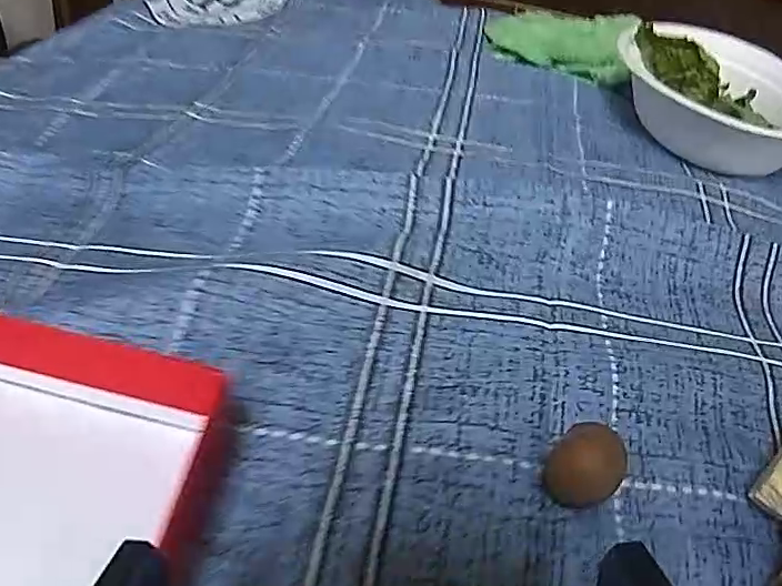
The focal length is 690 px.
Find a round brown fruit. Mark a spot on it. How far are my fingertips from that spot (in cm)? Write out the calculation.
Where the fingertips would meet: at (382, 546), depth: about 13.1 cm
Round brown fruit: at (585, 466), depth: about 18.8 cm
Forward = object depth - fingertip depth = 18.8 - 13.1 = 5.7 cm
Right of the fingertips: about 5.8 cm
Down from the fingertips: about -0.7 cm
Total distance = sqrt(forward^2 + right^2 + down^2) = sqrt(5.7^2 + 5.8^2 + (-0.7)^2) = 8.2 cm
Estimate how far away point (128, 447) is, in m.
0.196
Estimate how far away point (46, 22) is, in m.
1.242
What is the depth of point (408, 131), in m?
0.366
